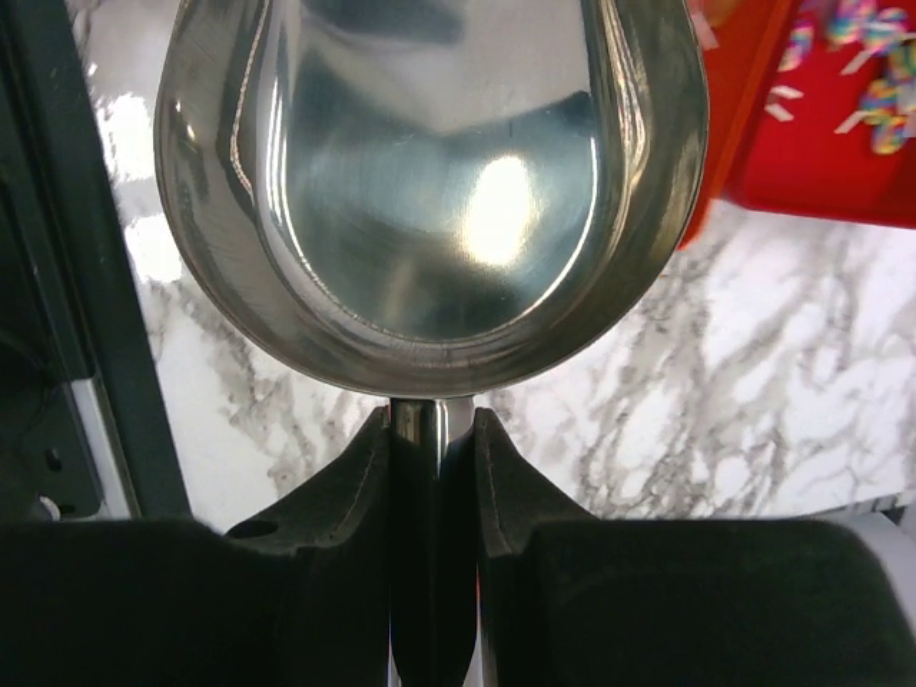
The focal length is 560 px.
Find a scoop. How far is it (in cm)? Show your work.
Position in the image: (424, 193)
Edges: (195, 275), (657, 275)
Size in the image = 657 - 195 = 462 px
True size ≈ 9.4 cm
Depth = focal length × true size / size in the image = 560 × 9.4 / 462 = 11.4 cm
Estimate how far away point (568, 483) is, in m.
0.44
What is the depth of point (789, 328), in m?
0.43
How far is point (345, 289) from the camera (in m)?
0.12
